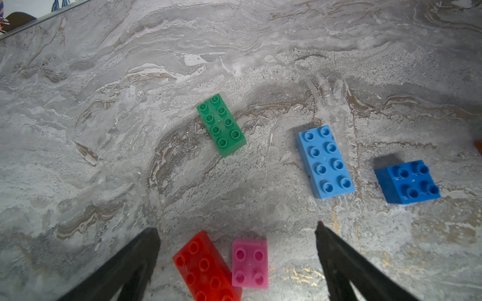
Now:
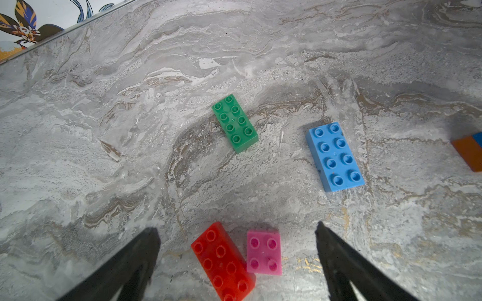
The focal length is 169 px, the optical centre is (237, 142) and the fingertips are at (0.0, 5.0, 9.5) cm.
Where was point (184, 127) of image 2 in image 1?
[168, 128]
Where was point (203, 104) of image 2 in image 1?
[188, 103]
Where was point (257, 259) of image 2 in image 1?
[243, 273]
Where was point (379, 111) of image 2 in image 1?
[370, 114]
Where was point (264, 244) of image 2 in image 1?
[250, 256]
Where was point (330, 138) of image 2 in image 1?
[321, 142]
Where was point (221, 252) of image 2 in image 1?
[205, 265]
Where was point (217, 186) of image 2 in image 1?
[202, 192]
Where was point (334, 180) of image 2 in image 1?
[324, 187]
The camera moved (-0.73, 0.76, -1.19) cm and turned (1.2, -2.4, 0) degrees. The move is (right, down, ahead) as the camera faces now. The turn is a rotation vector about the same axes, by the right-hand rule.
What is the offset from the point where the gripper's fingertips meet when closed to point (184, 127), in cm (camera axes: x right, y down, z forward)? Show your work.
Same point in image 1: (168, 128)
Lens distortion: small
Without the rotation = (168, 128) rotated by (-1.2, 2.4, 0) degrees = (176, 132)
Disparity in x = 176 - 184 = -8 px, too small to triangulate
Depth by eye ≈ 23.5 cm
Right of the camera = (x - centre x) × depth / focal length = (184 - 237) × 23.5 / 169 = -7.4 cm
Down from the camera = (y - centre y) × depth / focal length = (127 - 142) × 23.5 / 169 = -2.1 cm
Offset = (right, down, depth) - fingertips = (-7.4, -2.1, 23.5) - (0.0, 5.0, 9.5) = (-7.4, -7.1, 14.0) cm
Between the fingers? no
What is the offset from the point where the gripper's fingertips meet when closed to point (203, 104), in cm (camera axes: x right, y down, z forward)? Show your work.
Same point in image 1: (188, 103)
Lens distortion: small
Without the rotation = (188, 103) rotated by (-1.2, 2.4, 0) degrees = (196, 107)
Disparity in x = 196 - 203 = -7 px, too small to triangulate
Depth by eye ≈ 24.2 cm
Right of the camera ≈ -4.9 cm
Down from the camera ≈ -5.2 cm
Offset = (right, down, depth) - fingertips = (-4.9, -5.2, 24.2) - (0.0, 5.0, 9.5) = (-4.9, -10.2, 14.7) cm
Between the fingers? no
